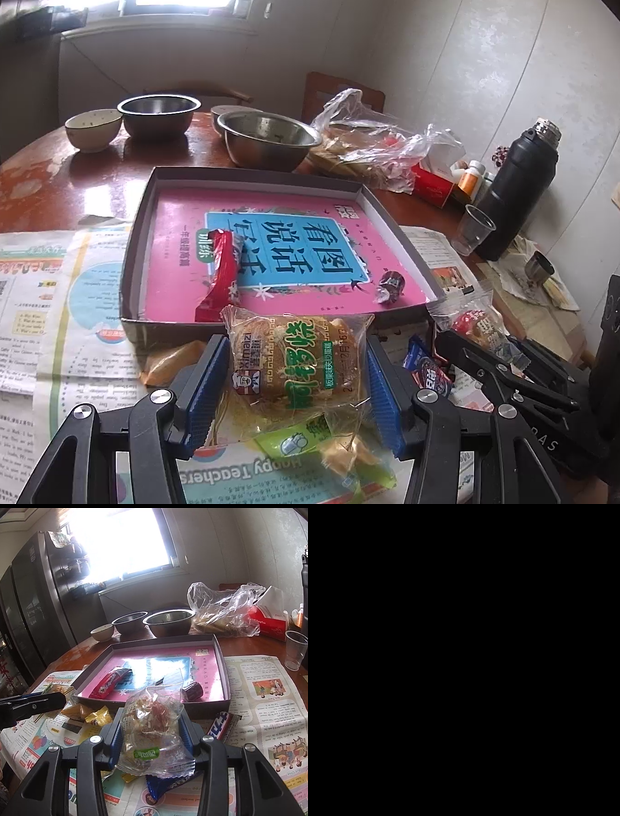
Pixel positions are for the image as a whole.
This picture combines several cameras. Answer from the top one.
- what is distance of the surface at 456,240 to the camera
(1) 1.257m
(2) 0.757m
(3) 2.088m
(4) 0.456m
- (4) 0.456m
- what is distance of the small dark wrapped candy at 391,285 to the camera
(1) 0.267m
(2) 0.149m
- (1) 0.267m
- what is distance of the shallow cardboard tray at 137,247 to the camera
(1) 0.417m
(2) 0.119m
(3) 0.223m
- (3) 0.223m
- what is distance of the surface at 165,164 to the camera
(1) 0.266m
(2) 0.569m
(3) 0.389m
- (3) 0.389m
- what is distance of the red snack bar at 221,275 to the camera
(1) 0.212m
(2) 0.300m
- (1) 0.212m
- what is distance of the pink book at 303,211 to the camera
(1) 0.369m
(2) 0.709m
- (1) 0.369m
